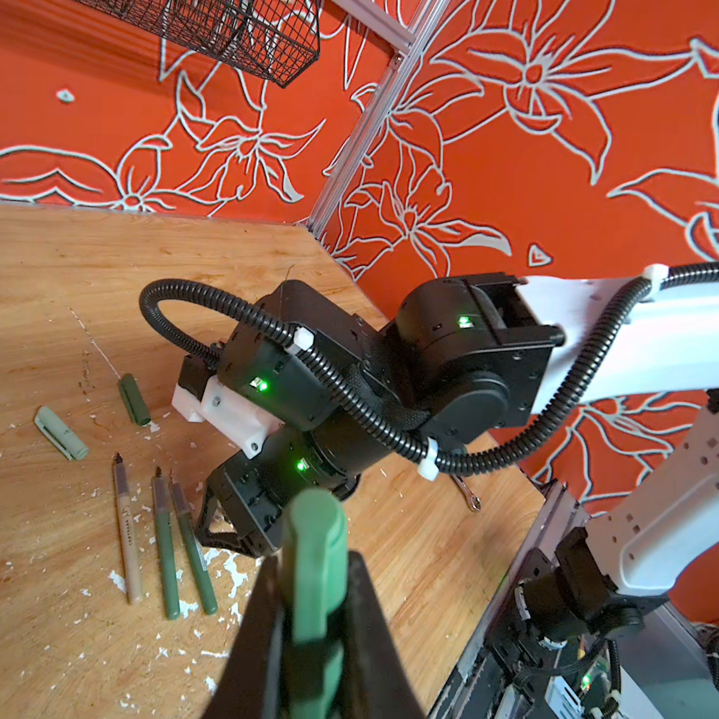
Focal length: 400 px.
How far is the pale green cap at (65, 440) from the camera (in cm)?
35.8
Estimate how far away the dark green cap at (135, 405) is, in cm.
43.6
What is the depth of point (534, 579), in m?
0.53
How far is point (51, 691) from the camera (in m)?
0.26
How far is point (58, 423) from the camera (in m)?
0.37
